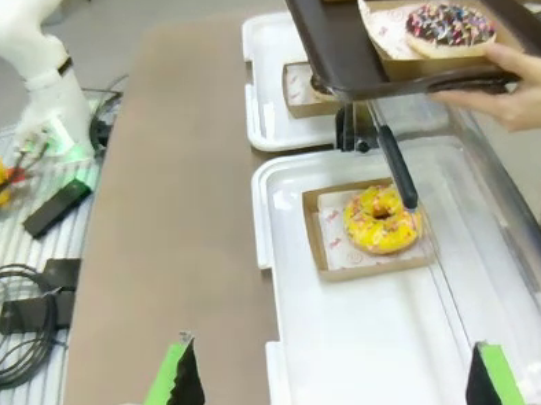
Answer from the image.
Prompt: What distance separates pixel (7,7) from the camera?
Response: 80.1 cm

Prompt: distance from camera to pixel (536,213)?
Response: 161.9 cm

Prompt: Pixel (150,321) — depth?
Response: 56.2 cm

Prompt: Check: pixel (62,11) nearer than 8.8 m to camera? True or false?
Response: True

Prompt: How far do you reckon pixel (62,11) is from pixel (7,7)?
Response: 339.0 cm

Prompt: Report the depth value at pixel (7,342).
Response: 73.3 cm

